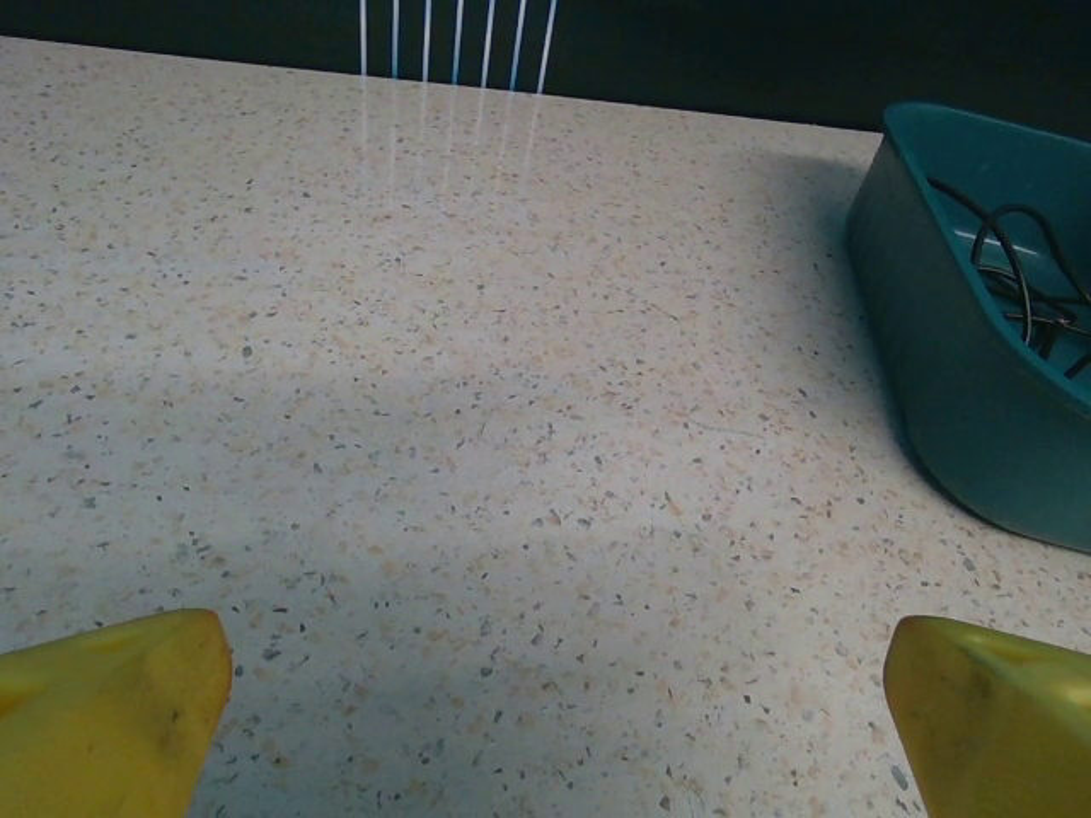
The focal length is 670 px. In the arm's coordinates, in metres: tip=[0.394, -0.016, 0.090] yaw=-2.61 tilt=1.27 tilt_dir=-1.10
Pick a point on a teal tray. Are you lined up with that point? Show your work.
Teal tray: pixel (998, 425)
Going straight down, the gripper lands at: (488, 807)
Offset right in the picture: about 0.149 m
Offset up in the picture: about 0.106 m
Picture right, in the arm's axes = (cos(yaw), sin(yaw)) = (cos(-2.61), sin(-2.61)) = (-0.862, -0.507)
Picture up, in the arm's axes = (-sin(yaw), cos(yaw)) = (0.507, -0.862)
Move = offset right * picture right + offset up * picture up = 0.149 * (-0.862, -0.507) + 0.106 * (0.507, -0.862) = (-0.075, -0.167) m
Target = tip + move = (0.394, -0.016) + (-0.075, -0.167) = (0.319, -0.183) m
Distance to move = sqrt((-0.075)^2 + (-0.167)^2) = 0.183 m
Lined up (within 0.02 m)? 0.183 >= 0.02, so no
